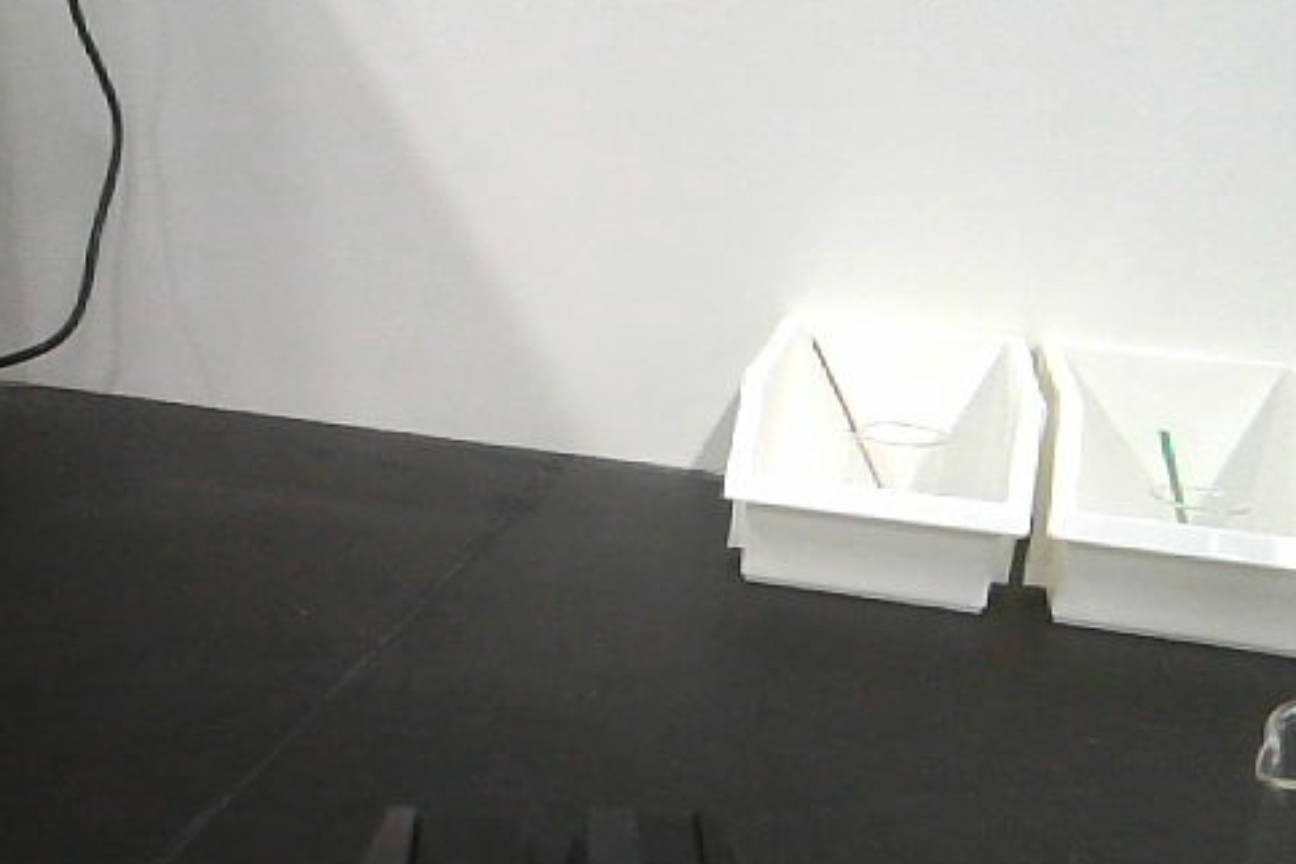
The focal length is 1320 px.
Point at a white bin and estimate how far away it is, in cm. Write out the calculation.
Position in the image: (908, 511)
Edge pixels: (733, 437), (1034, 479)
Span in pixels = √((1034 − 733)² + (479 − 437)²) = 304 px
Actual span ≈ 15.1 cm
Depth = focal length × actual span ÷ span in pixels = 1320 × 15.1 ÷ 304 = 65.6 cm
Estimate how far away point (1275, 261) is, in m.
0.808
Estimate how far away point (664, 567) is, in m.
0.728
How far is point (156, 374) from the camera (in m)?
1.004
